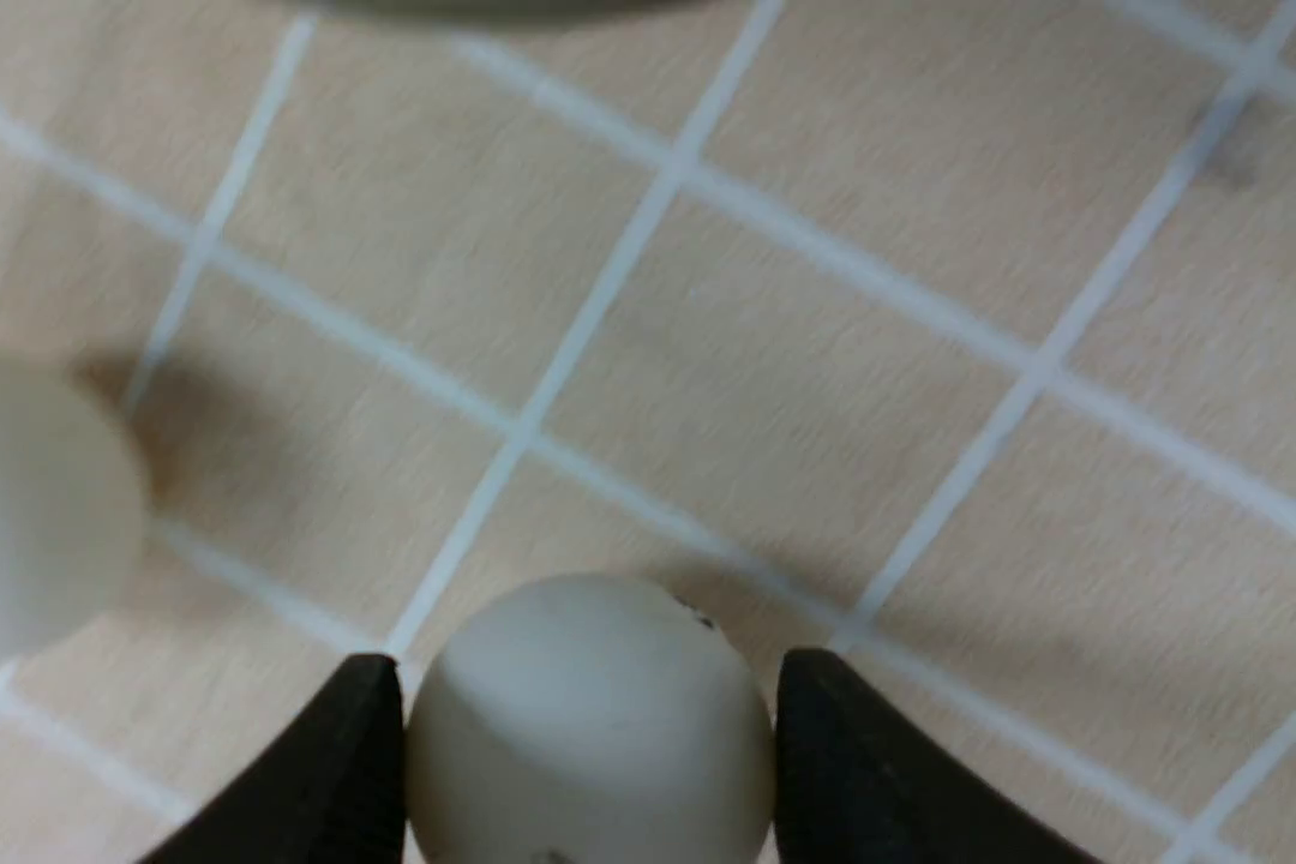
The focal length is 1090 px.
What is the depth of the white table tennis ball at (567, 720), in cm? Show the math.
Real span ≈ 3.4 cm
Endpoints: (411, 720), (768, 720)
Span in the image = 768 - 411 = 357 px
Depth = focal length * real span / span in the image = 1090 * 3.4 / 357 = 10.4 cm
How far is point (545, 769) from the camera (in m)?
0.095
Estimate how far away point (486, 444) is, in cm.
13.9
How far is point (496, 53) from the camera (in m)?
0.130
